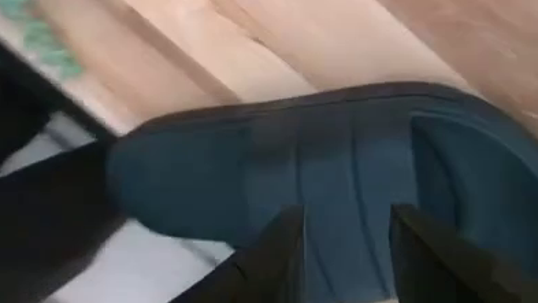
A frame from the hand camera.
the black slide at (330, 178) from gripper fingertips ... 2.8 in.
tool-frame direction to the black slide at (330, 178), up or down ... Down.
